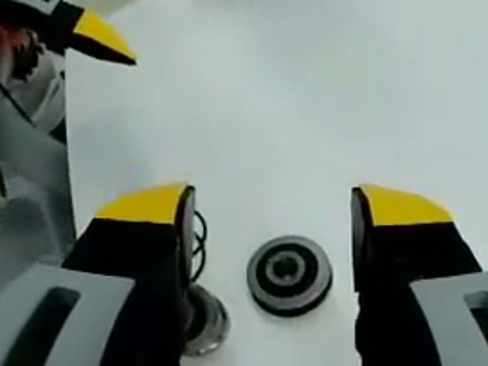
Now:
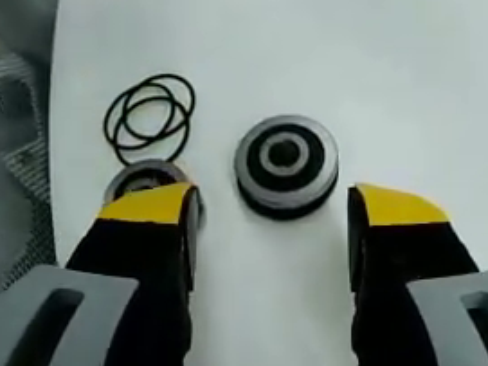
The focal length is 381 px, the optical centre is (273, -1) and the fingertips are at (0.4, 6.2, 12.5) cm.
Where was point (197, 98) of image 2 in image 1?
[207, 226]
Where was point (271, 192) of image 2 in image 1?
[279, 298]
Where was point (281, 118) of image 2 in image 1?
[281, 239]
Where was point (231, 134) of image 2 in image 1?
[241, 256]
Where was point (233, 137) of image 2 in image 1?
[243, 259]
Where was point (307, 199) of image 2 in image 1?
[309, 299]
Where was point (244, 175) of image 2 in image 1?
[255, 288]
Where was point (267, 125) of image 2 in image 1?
[269, 246]
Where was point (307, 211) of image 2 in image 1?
[310, 307]
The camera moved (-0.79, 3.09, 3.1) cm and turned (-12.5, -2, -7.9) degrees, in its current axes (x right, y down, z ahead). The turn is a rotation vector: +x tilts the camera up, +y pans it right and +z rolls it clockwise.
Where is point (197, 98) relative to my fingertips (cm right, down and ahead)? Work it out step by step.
Same point in image 1: (207, 226)
Lens distortion: too large to triangulate
Depth by eye ≈ 19.4 cm
Right of the camera ≈ -4.0 cm
Down from the camera ≈ 5.2 cm
From the fingertips = (right, down, depth) - fingertips = (-4.0, 5.2, 19.4) - (0.4, 6.2, 12.5) = (-4.4, -1.0, 6.9) cm
Is that point where the fingertips would close? no
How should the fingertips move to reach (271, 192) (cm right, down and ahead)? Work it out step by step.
Same point in image 1: (279, 298)
Lens distortion: too large to triangulate
Depth by eye ≈ 13.1 cm
Right of the camera ≈ -0.1 cm
Down from the camera ≈ 7.3 cm
From the fingertips = (right, down, depth) - fingertips = (-0.1, 7.3, 13.1) - (0.4, 6.2, 12.5) = (-0.5, 1.1, 0.6) cm
Is that point where the fingertips would close? maybe
